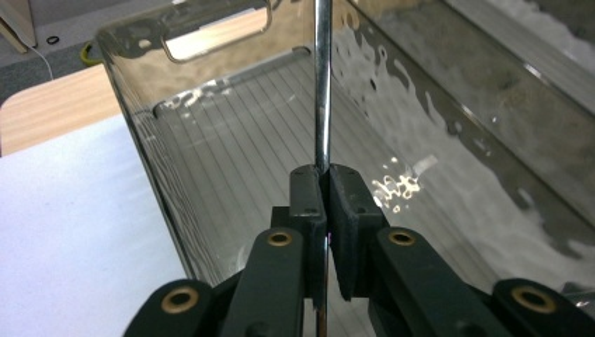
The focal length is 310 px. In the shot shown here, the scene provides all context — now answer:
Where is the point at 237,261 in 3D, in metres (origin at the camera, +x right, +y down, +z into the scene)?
(-0.037, 0.058, 0.191)

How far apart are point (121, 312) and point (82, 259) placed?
46mm

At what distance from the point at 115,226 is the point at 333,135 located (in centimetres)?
16.7

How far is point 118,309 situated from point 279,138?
152mm

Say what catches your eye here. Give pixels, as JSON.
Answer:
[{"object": "thin metal utensil handle", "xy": [322, 84]}]

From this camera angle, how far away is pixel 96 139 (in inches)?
9.38

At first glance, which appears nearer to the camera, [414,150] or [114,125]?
[414,150]

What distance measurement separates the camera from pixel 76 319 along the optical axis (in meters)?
0.176

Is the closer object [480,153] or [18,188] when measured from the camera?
[480,153]

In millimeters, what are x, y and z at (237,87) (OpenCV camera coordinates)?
(-51, -70, 262)

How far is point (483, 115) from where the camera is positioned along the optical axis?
207mm

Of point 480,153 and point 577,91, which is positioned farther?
point 577,91

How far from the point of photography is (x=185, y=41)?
224 millimetres

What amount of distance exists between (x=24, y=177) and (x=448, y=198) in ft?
0.984

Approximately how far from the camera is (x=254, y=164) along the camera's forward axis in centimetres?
22.5

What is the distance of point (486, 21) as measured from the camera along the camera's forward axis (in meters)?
0.303

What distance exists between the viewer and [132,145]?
9.26 inches

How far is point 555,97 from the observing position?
16.2 centimetres
